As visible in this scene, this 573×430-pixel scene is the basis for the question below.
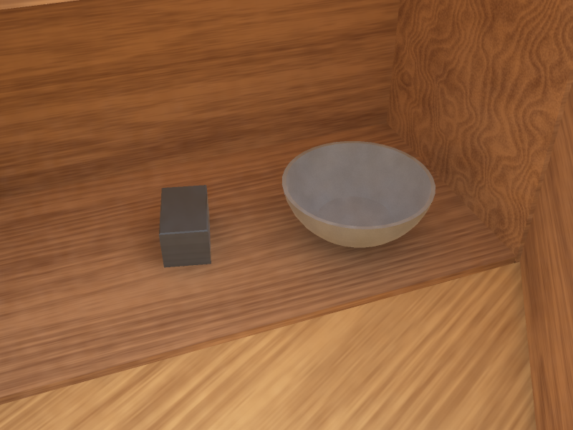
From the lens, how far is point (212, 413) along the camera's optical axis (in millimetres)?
377

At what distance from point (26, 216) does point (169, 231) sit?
141 mm

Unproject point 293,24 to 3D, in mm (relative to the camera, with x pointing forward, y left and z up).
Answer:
(533, -6, 156)

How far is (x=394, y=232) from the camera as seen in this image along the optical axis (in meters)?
0.446

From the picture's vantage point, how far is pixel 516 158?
1.477ft

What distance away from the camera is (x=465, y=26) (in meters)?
0.474

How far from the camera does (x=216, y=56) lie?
0.526 meters

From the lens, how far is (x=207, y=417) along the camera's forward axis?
375mm

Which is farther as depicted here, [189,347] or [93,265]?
[93,265]

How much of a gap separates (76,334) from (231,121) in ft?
0.768

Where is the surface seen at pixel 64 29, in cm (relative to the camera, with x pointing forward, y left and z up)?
(47.2, 16.1, 13.4)

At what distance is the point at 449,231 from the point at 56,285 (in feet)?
0.952

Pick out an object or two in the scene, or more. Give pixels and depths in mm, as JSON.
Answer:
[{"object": "block", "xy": [185, 226], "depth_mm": 452}]

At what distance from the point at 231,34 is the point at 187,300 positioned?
0.218 metres

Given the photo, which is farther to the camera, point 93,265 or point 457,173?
point 457,173

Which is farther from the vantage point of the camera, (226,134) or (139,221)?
(226,134)

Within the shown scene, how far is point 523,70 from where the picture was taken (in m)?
0.424

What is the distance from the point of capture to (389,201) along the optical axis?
51.5 centimetres
